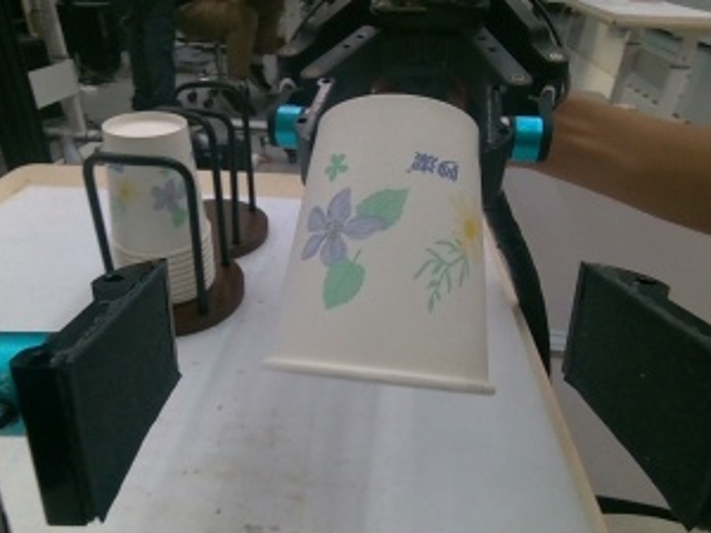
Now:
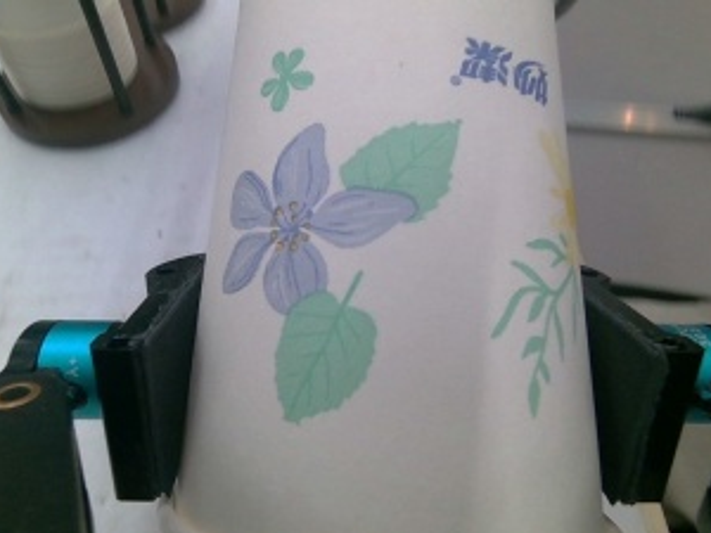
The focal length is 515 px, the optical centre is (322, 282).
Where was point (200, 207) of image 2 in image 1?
[255, 387]
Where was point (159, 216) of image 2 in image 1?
[222, 392]
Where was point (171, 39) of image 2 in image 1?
[241, 262]
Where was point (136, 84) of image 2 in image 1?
[212, 291]
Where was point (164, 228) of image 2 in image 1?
[225, 402]
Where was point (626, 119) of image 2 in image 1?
hidden
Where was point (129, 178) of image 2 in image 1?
[199, 362]
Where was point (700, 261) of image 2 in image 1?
out of view
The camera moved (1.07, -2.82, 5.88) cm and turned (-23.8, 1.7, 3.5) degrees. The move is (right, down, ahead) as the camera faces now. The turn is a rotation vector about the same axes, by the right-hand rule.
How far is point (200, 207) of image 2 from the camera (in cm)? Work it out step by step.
Match in image 1: (255, 387)
Lens distortion: small
Without the rotation = (255, 387) rotated by (23.8, -1.7, -3.5) degrees = (239, 175)
Disparity in x = 239 − 200 = 39 px
Pixels from centre = 239 − 322 = -83 px
Depth = (focal length × move right − pixels from centre × move ahead) / disparity = (515 × 1.07 − (-83) × 5.88) / 39 = (551.05 − (-488.04)) / 39 = 1039.09 / 39 = 26.6 cm
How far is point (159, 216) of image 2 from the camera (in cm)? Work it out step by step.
Match in image 1: (222, 392)
Lens distortion: small
Without the rotation = (222, 392) rotated by (23.8, -1.7, -3.5) degrees = (207, 182)
Disparity in x = 207 − 159 = 48 px
Pixels from centre = 207 − 322 = -115 px
Depth = (focal length × move right − pixels from centre × move ahead) / disparity = (515 × 1.07 − (-115) × 5.88) / 48 = (551.05 − (-676.2)) / 48 = 1227.25 / 48 = 25.6 cm
